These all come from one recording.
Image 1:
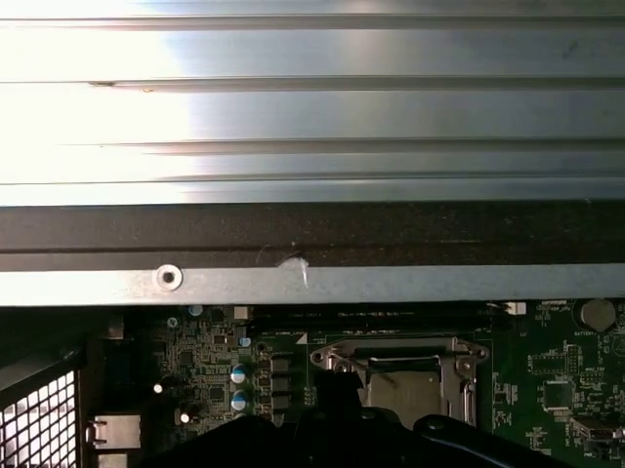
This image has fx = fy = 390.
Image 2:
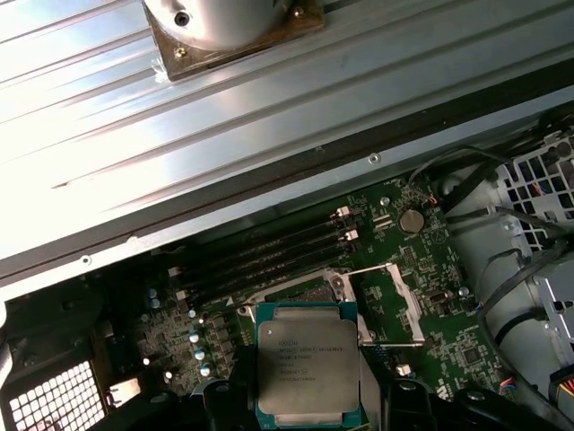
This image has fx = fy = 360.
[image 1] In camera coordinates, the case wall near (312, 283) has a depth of 7.1 centimetres.
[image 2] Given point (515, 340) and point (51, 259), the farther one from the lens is point (515, 340).
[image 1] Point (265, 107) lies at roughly 24.3 centimetres from the camera.
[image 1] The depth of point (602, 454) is 22.3 centimetres.
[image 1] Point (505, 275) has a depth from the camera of 7.2 centimetres.
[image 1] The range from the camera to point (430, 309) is 21.9 centimetres.
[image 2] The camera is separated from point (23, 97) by 33.1 centimetres.
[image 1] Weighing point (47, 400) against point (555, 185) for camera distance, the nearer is point (47, 400).
